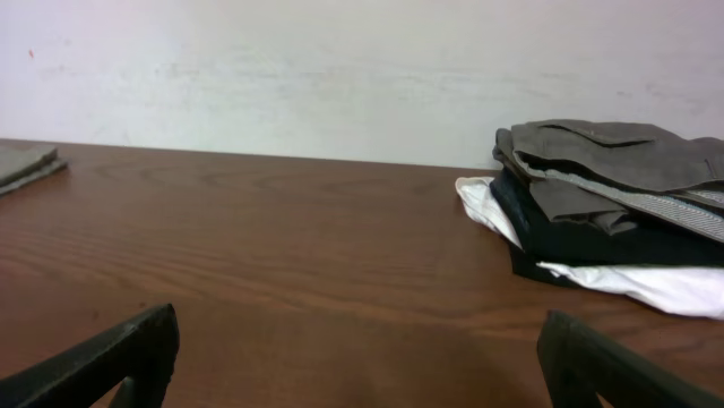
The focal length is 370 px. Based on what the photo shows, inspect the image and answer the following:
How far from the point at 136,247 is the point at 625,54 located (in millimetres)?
665

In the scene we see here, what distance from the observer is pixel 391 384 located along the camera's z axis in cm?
27.0

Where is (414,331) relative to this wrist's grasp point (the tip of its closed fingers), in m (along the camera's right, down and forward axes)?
(0.048, 0.075, 0.218)

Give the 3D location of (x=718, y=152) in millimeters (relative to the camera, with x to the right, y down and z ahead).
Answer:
(349, -48, 353)

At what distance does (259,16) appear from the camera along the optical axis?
21.46 inches

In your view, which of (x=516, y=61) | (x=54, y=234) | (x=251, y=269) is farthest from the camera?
(x=516, y=61)

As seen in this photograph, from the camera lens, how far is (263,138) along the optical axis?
0.640m

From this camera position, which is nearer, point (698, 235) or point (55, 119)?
point (698, 235)

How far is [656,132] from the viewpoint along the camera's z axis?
41.5 cm

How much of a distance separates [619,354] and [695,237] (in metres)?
0.360

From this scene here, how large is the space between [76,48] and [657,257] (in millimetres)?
870

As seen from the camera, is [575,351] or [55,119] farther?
[55,119]

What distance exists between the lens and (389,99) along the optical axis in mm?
570

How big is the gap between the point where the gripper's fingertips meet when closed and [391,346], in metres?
0.223

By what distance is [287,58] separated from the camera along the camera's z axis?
56.7 cm

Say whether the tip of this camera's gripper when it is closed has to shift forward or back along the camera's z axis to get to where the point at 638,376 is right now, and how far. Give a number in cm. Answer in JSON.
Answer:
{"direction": "back", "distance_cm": 3.2}

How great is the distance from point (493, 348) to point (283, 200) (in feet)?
1.074

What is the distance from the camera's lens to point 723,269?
0.315 m

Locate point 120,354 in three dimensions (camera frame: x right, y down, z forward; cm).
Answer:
(-4.8, 3.0, 7.3)

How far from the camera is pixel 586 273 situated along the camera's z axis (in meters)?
0.347

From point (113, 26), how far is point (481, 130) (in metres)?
0.616

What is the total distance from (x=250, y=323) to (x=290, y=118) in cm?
38.3

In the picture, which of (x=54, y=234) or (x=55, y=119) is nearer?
(x=54, y=234)

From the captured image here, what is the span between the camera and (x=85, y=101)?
0.670 meters

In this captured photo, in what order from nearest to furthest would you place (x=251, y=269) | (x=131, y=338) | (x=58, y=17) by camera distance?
(x=131, y=338) < (x=251, y=269) < (x=58, y=17)

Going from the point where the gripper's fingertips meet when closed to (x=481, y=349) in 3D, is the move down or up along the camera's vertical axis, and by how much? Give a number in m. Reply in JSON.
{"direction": "down", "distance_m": 0.084}

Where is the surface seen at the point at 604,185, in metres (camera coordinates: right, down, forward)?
(0.234, -0.016, 0.347)
